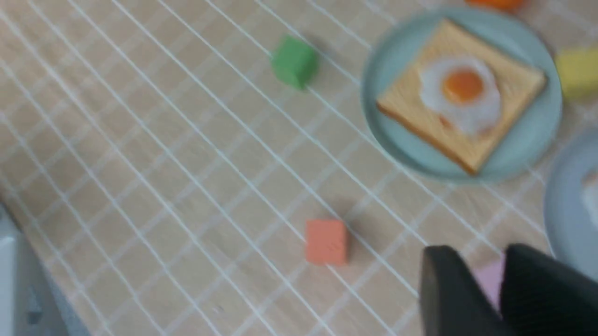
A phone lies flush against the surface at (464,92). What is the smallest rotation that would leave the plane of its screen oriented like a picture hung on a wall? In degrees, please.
86°

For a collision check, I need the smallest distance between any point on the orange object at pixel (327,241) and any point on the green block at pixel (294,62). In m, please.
0.151 m

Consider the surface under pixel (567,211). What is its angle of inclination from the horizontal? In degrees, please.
2°

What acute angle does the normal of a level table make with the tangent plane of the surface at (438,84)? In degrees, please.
52°

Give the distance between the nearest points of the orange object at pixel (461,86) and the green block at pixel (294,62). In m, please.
0.132 m

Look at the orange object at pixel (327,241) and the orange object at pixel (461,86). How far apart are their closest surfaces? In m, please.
0.152 m

